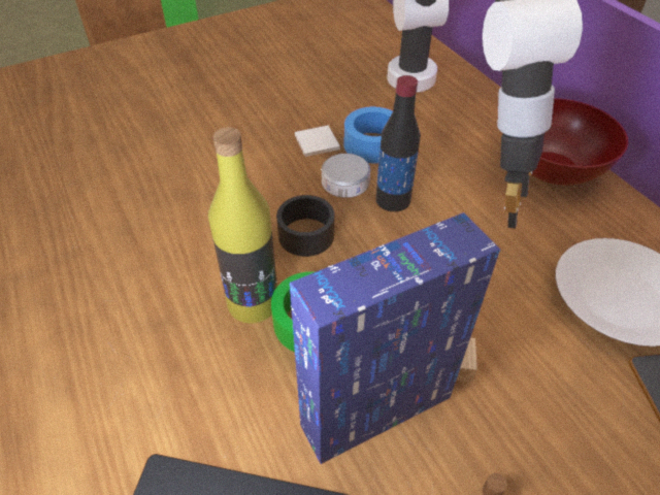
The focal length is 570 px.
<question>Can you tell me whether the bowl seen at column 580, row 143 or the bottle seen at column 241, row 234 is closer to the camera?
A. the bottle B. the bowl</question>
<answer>A</answer>
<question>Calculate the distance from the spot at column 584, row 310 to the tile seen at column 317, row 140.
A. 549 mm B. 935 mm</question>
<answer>A</answer>
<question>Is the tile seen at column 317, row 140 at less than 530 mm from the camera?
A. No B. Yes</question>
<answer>A</answer>
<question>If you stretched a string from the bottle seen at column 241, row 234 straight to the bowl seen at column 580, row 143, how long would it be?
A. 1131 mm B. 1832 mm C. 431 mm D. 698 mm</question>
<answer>D</answer>
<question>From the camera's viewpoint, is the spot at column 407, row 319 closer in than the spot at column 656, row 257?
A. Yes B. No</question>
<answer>A</answer>
